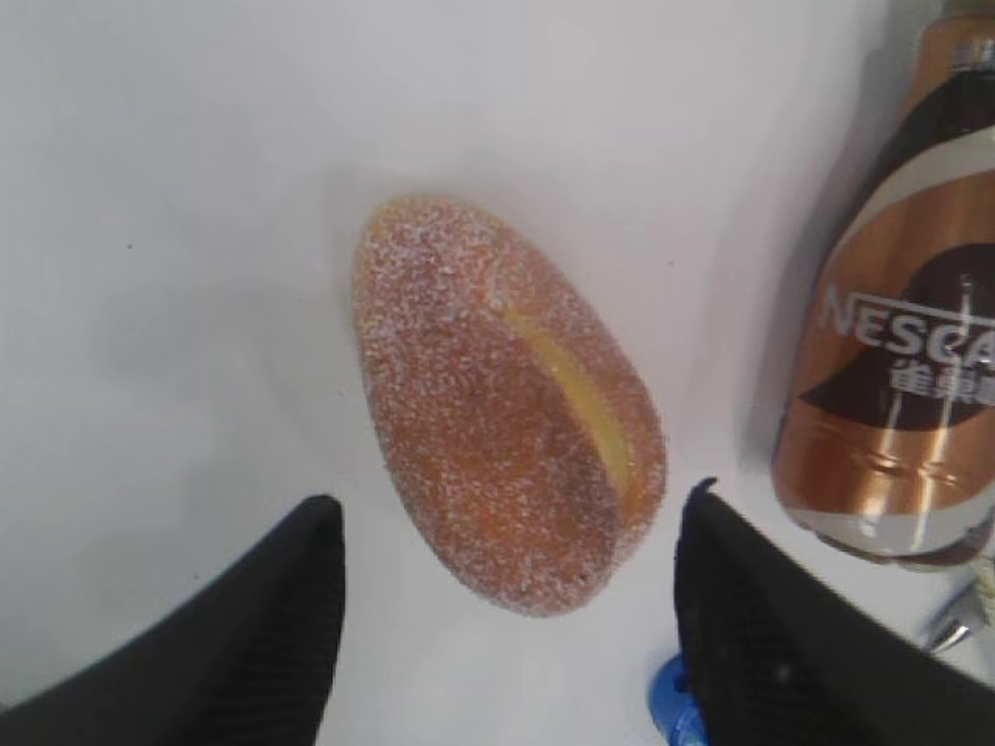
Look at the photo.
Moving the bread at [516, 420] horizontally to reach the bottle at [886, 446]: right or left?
right
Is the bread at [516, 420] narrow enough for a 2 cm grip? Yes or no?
no
